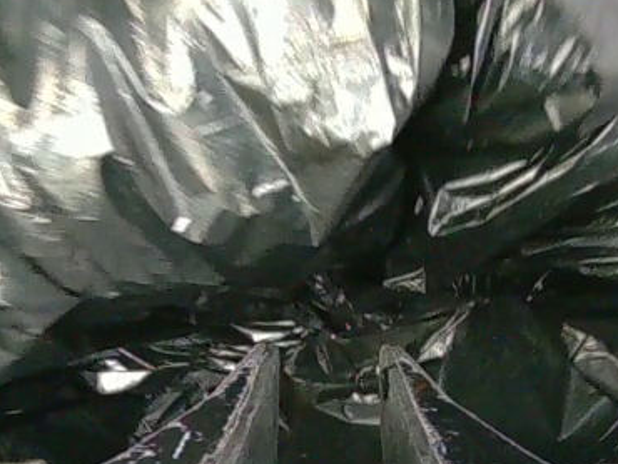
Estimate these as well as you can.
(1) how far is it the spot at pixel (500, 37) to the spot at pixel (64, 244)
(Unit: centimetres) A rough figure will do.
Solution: 9 cm
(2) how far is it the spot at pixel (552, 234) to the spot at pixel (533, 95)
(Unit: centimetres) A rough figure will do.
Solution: 4 cm
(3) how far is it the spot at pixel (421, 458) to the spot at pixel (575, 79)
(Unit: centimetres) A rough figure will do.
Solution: 6 cm
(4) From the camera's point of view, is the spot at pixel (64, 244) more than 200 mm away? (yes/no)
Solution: no
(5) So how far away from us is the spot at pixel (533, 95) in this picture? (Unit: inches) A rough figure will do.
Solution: 4 in
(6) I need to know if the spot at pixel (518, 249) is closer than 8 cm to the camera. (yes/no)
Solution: no
